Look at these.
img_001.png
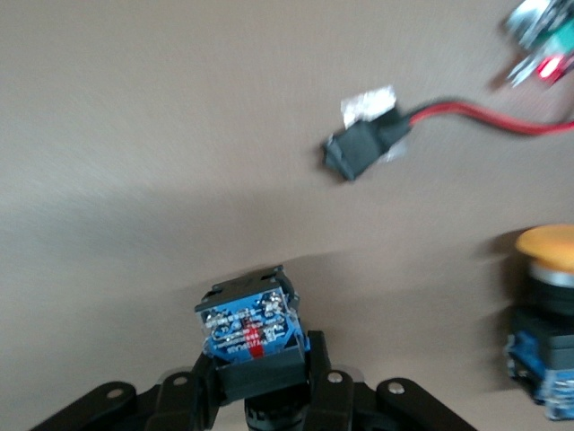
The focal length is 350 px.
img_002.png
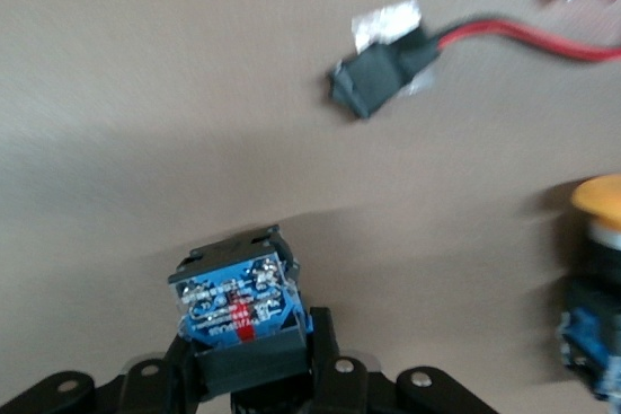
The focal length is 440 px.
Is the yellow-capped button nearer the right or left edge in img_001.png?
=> Right.
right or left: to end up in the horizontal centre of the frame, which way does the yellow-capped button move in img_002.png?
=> Left.
